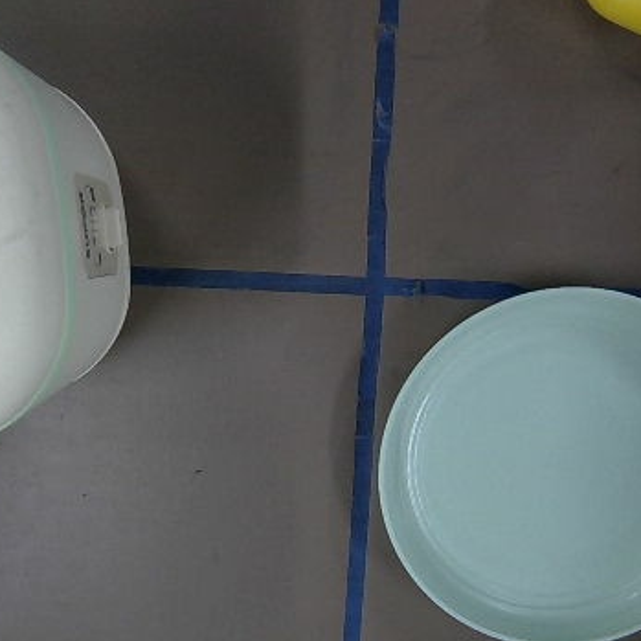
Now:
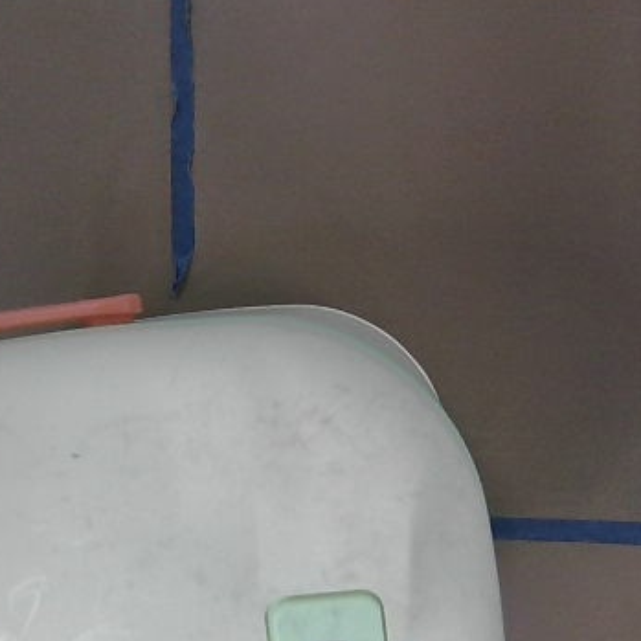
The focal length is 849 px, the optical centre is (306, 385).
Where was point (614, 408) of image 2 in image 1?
[264, 180]
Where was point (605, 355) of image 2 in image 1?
[256, 137]
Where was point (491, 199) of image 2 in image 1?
[168, 8]
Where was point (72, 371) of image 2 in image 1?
out of view
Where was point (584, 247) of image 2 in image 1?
[239, 50]
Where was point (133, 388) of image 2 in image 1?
out of view
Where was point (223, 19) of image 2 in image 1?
out of view
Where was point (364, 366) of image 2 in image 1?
out of view
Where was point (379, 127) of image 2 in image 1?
out of view
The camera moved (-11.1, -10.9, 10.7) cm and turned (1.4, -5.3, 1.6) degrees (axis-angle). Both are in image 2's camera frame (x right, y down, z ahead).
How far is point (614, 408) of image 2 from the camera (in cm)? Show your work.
Match in image 1: (264, 180)
Lens distortion: small
Without the rotation = (264, 180) rotated by (-1.4, 5.3, -1.6) degrees = (337, 202)
Shift in x = 337 - 614 = -277 px
Pixels from centre = 337 - 306 = 31 px
Depth = (focal length * move right - pixels from centre * move ahead) / shift = (849 * (-11.1) - 31 * 10.7) / (-277) = (-9423.9 - 331.7) / (-277) = -9755.6 / (-277) = 35.2 cm
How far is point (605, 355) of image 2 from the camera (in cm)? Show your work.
Match in image 1: (256, 137)
Lens distortion: small
Without the rotation = (256, 137) rotated by (-1.4, 5.3, -1.6) degrees = (328, 160)
Shift in x = 328 - 605 = -277 px
Pixels from centre = 328 - 306 = 22 px
Depth = (focal length * move right - pixels from centre * move ahead) / shift = (849 * (-11.1) - 22 * 10.7) / (-277) = (-9423.9 - 235.4) / (-277) = -9659.3 / (-277) = 34.9 cm
